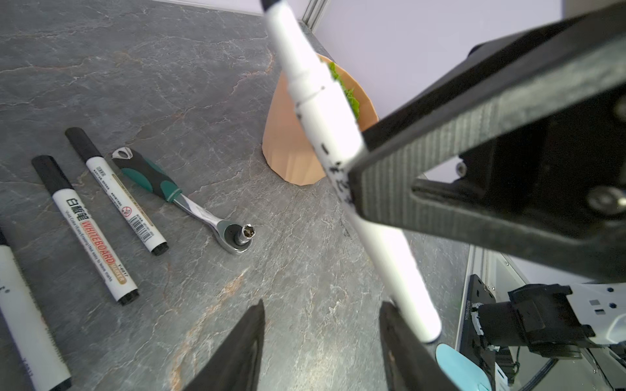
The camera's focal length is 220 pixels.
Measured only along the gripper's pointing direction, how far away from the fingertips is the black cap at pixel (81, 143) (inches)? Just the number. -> 5.4
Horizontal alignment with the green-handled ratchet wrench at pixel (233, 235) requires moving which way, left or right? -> left
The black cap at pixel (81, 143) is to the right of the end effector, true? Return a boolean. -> false
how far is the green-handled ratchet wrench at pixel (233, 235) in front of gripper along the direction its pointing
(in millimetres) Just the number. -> 127
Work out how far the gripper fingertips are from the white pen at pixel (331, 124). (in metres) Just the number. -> 0.078
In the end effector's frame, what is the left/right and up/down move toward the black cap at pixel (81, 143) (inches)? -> 8.5 left, then 1.4 up
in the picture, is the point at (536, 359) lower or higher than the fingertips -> lower
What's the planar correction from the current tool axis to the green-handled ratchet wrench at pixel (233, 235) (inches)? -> 3.4 left, then 2.2 down
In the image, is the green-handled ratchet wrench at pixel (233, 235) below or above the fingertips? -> above
